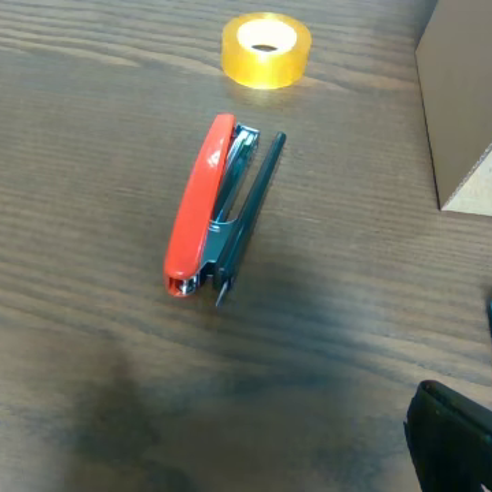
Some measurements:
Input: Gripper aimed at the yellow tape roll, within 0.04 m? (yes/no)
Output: no
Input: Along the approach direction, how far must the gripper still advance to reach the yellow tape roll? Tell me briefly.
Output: Something like 0.241 m.
